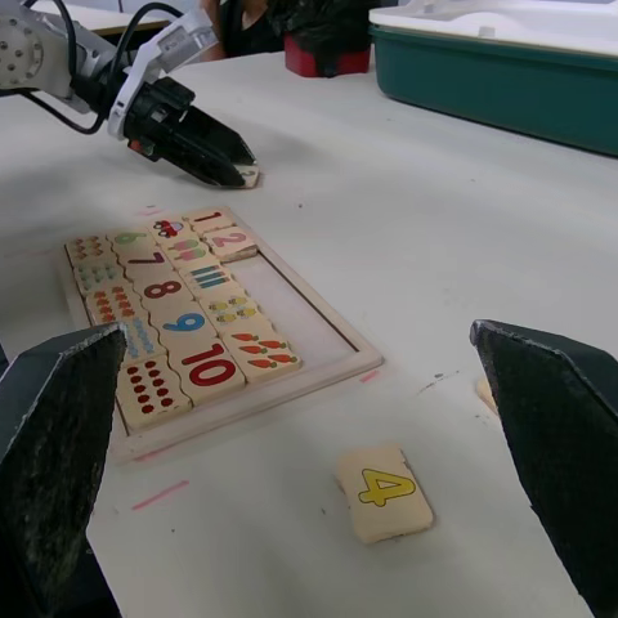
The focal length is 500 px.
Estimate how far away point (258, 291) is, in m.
0.288
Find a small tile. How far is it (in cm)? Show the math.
Pixel: (232, 243)
Edges: (211, 249), (253, 239)
Span in the image = √((253 − 211)² + (249 − 239)²) = 43 px
Actual span ≈ 2.8 cm
Distance from the camera = focal length × actual span / span in the image = 500 × 2.8 / 43 = 32.6 cm
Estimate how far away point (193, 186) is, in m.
0.422
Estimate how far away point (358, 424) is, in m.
0.211
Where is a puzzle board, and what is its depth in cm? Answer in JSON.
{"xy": [232, 337], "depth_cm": 25.2}
